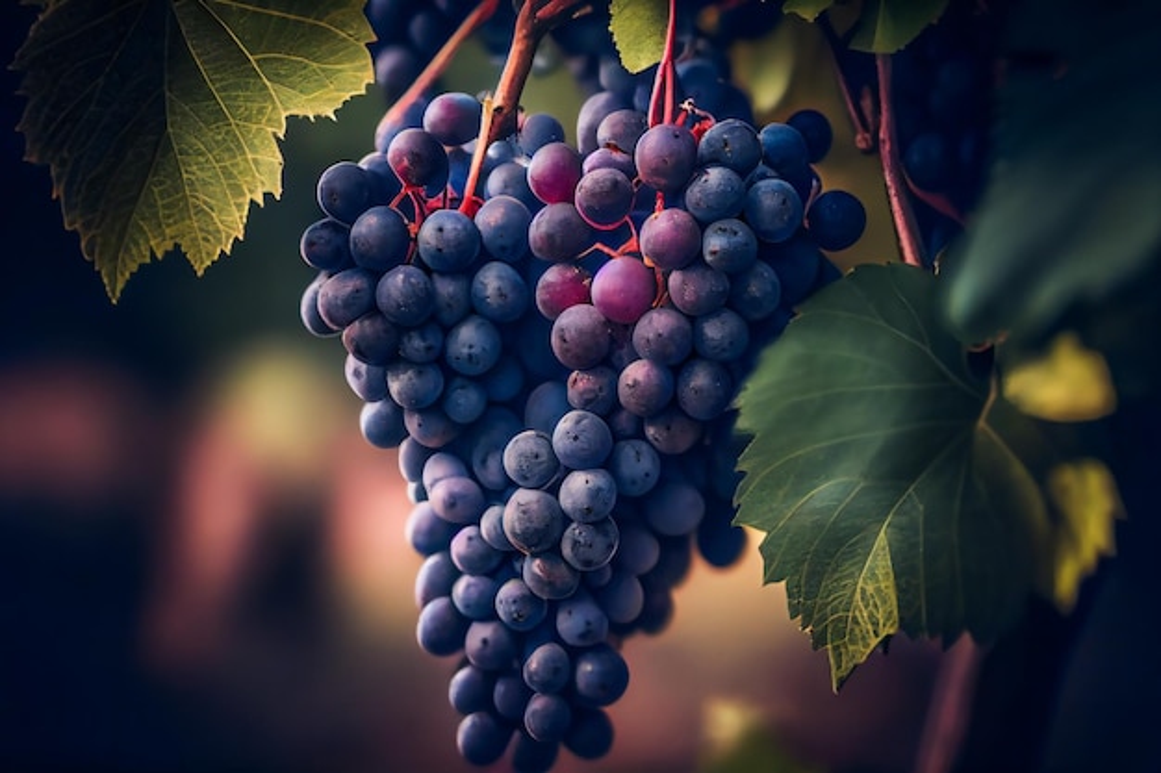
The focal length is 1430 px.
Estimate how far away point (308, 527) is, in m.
0.438
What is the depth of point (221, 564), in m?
0.441
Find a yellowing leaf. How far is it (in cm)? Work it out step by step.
Pixel: (896, 475)
Edge pixels: (822, 290), (959, 634)
Span in the image = √((959 - 822)² + (634 - 290)²) = 370 px
Physical span ≈ 9.5 cm
Depth = focal length · physical span / span in the image = 1430 · 9.5 / 370 = 36.7 cm
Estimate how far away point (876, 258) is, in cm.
38.0
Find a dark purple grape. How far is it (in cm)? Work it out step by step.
Pixel: (624, 290)
Edge pixels: (603, 314), (646, 266)
Span in the image = √((646 - 603)² + (314 - 266)²) = 64 px
Physical span ≈ 1.7 cm
Depth = focal length · physical span / span in the image = 1430 · 1.7 / 64 = 38.0 cm
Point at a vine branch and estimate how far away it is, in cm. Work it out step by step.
Pixel: (896, 171)
Edge pixels: (876, 54), (911, 264)
Span in the image = √((911 - 876)² + (264 - 54)²) = 213 px
Physical span ≈ 5.7 cm
Depth = focal length · physical span / span in the image = 1430 · 5.7 / 213 = 38.3 cm
